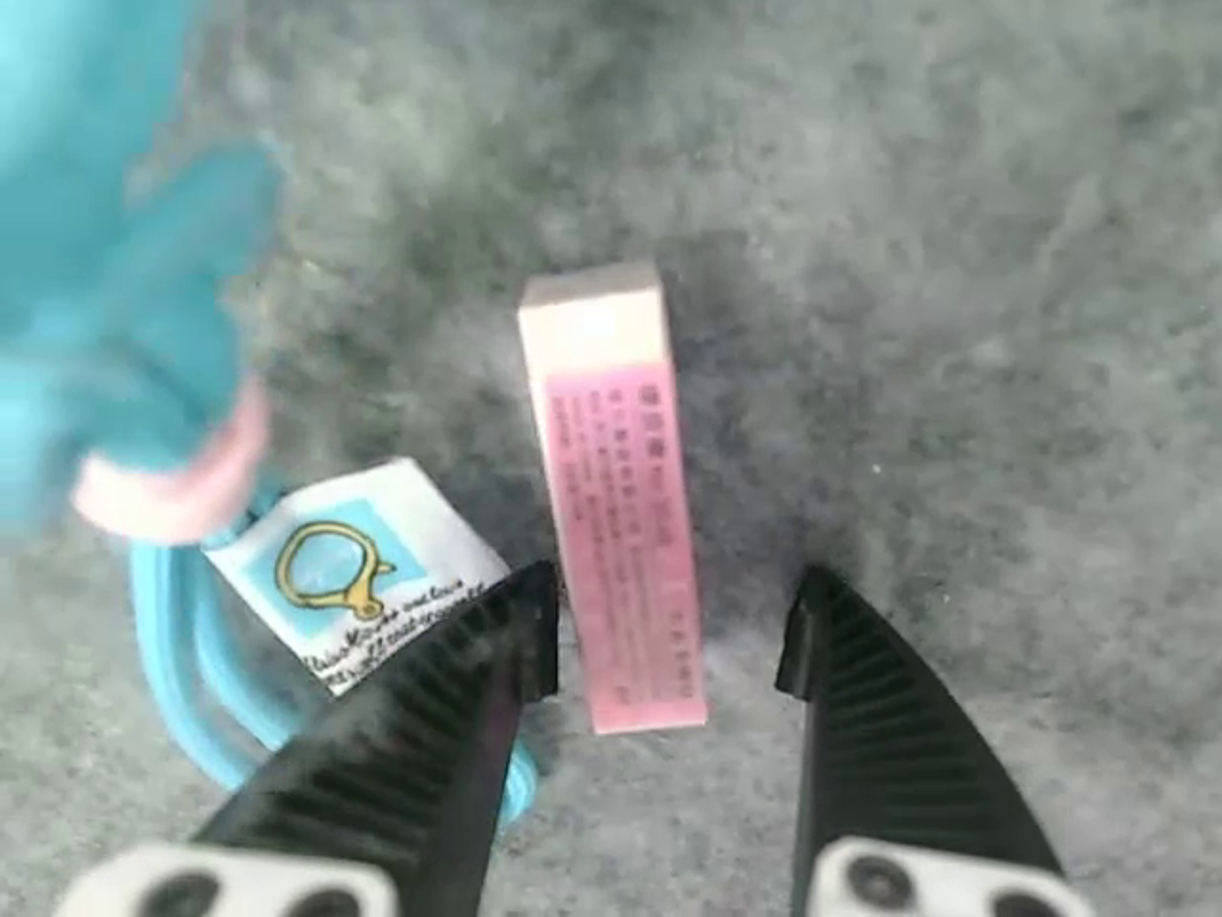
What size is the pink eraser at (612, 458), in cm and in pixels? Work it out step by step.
Actual size ≈ 6.0 cm
Edge pixels: (586, 272), (652, 728)
Size in pixels = √((652 - 586)² + (728 - 272)²) = 461 px
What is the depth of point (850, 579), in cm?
12.1
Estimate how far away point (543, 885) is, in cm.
14.7
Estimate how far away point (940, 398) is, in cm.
11.0
